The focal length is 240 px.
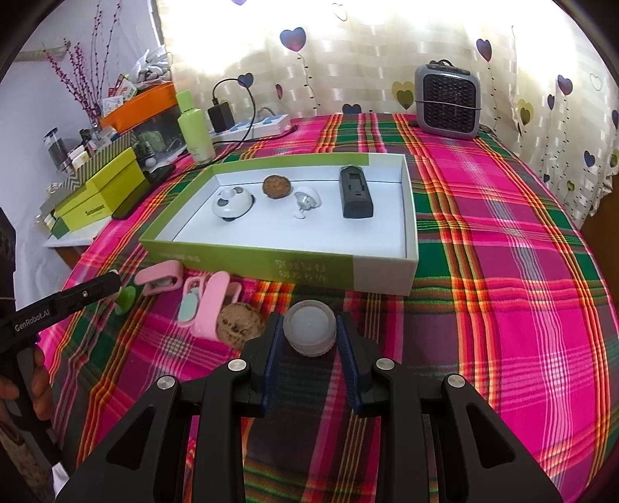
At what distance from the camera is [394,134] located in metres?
0.345

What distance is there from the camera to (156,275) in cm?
17.3

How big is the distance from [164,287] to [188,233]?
75 millimetres

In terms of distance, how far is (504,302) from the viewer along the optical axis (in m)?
0.123

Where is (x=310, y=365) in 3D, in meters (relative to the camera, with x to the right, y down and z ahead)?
(0.001, 0.062, 0.129)

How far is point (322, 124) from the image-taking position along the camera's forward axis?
431 millimetres

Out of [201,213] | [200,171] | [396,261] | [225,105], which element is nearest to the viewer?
[396,261]

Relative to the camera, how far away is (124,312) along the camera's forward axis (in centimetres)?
17.9

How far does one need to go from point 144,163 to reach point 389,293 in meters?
0.699

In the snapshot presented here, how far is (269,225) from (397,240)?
116 mm

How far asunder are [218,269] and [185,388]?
12.5 centimetres

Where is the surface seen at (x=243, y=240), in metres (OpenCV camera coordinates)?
(-0.059, -0.017, 0.213)

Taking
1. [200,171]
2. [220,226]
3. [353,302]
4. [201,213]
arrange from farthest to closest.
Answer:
[200,171]
[201,213]
[220,226]
[353,302]

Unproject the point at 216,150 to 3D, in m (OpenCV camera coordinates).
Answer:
(-0.197, -0.234, 0.447)

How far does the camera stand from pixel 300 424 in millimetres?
105

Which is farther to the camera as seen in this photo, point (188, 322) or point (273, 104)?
point (273, 104)

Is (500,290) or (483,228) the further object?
(483,228)

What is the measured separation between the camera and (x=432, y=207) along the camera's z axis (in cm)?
20.1

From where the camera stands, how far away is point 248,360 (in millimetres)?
81

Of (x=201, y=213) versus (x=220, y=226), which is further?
(x=201, y=213)

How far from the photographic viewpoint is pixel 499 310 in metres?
0.121

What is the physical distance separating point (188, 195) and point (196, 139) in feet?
0.636

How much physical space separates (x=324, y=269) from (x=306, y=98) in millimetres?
522
